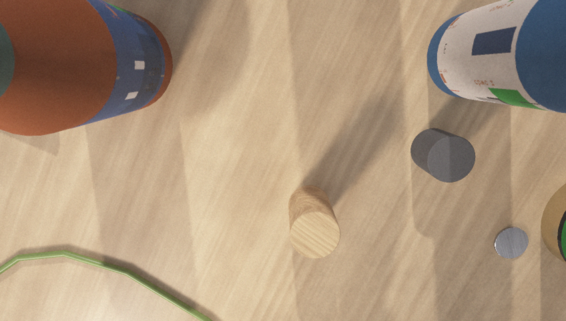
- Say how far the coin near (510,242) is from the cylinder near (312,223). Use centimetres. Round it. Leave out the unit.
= 14
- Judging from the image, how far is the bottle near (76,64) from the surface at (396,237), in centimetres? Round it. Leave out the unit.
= 20
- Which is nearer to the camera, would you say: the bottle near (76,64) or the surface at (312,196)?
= bottle near (76,64)
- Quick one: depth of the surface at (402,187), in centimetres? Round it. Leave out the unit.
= 23
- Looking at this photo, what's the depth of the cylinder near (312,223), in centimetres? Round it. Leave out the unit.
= 19
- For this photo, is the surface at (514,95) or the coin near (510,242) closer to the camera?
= surface at (514,95)
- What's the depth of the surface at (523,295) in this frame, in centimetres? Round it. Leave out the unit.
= 25
